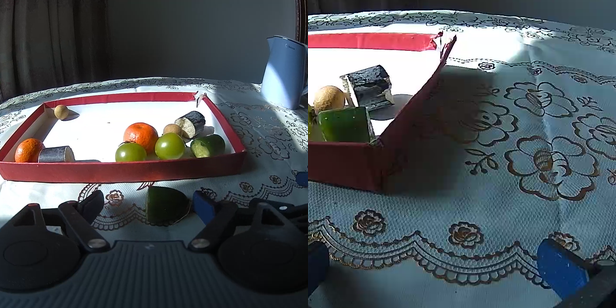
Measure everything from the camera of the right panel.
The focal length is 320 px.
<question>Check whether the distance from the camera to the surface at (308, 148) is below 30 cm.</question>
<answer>yes</answer>
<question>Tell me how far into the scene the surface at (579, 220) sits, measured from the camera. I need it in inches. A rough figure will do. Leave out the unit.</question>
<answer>7</answer>
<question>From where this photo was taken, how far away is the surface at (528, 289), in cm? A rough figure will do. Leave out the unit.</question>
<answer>14</answer>
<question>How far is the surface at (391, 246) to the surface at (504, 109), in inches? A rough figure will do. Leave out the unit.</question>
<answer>6</answer>
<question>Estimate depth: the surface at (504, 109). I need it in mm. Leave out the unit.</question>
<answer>273</answer>
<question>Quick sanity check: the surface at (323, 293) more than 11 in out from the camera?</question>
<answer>no</answer>
